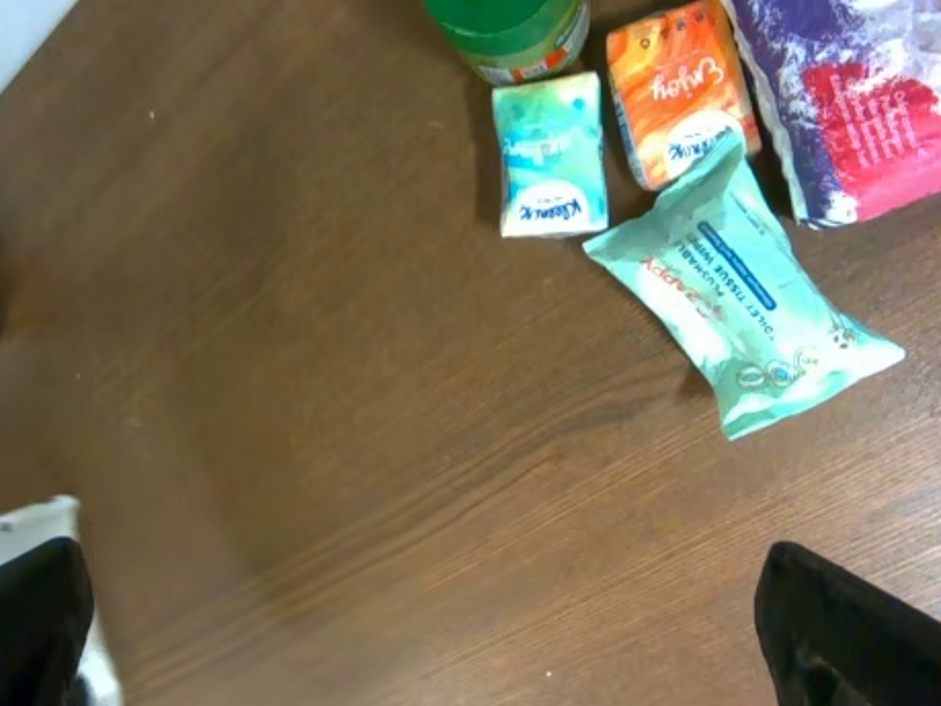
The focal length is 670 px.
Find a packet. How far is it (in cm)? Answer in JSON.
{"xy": [780, 349], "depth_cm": 29.0}
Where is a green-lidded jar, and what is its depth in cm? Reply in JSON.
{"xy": [511, 11], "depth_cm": 26.9}
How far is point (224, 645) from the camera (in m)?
0.444
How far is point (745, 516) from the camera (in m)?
0.334
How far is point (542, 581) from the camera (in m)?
0.370
